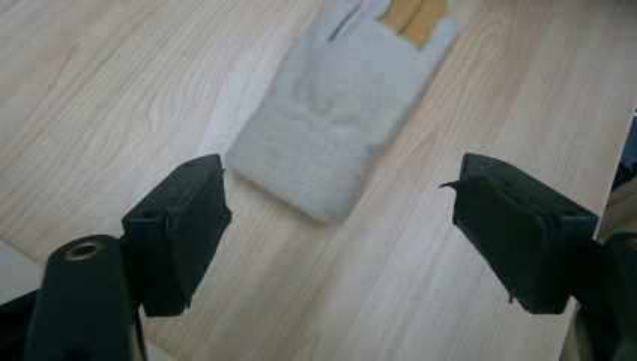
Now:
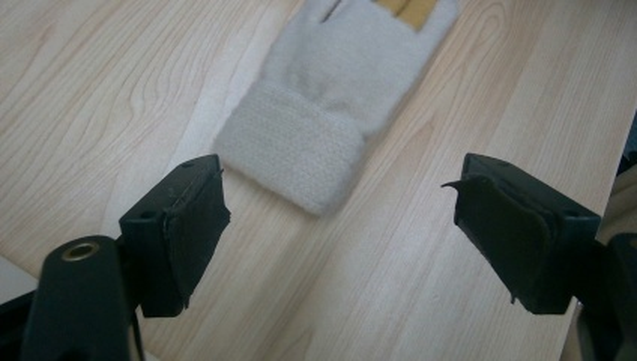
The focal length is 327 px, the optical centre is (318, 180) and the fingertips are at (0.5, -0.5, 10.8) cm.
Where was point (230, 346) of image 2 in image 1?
[241, 347]
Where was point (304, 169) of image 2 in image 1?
[312, 179]
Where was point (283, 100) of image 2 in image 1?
[292, 114]
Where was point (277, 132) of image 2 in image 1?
[287, 145]
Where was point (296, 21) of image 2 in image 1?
[305, 40]
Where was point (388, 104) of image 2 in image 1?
[392, 118]
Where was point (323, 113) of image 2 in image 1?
[330, 126]
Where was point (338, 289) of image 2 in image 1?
[344, 294]
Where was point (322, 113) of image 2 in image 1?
[329, 126]
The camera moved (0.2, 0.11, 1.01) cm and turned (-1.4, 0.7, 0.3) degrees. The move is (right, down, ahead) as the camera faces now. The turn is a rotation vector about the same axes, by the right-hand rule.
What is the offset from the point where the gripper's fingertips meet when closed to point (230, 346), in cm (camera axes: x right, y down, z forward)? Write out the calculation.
In image 1: (241, 347)
Lens distortion: small
Corrected for the turn = (241, 347) rotated by (1.4, -0.7, -0.3) degrees = (239, 338)
Parallax in x = 239 - 230 = 9 px, too small to triangulate
Estimated depth: about 16.2 cm
Right of the camera = (x - centre x) * depth / focal length = (230 - 318) * 16.2 / 327 = -4.4 cm
Down from the camera = (y - centre y) * depth / focal length = (346 - 180) * 16.2 / 327 = 8.2 cm
From the fingertips = (right, down, depth) - fingertips = (-4.4, 8.2, 16.2) - (0.5, -0.5, 10.8) = (-4.9, 8.7, 5.4) cm
Is that point where the fingertips would close? no
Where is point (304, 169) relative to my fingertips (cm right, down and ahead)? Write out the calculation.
In image 1: (312, 179)
Lens distortion: small
Corrected for the turn = (312, 179) rotated by (1.4, -0.7, -0.3) degrees = (308, 171)
Parallax in x = 308 - 304 = 4 px, too small to triangulate
Estimated depth: about 17.4 cm
Right of the camera = (x - centre x) * depth / focal length = (304 - 318) * 17.4 / 327 = -0.7 cm
Down from the camera = (y - centre y) * depth / focal length = (169 - 180) * 17.4 / 327 = -0.6 cm
From the fingertips = (right, down, depth) - fingertips = (-0.7, -0.6, 17.4) - (0.5, -0.5, 10.8) = (-1.2, -0.1, 6.6) cm
Is that point where the fingertips would close? no
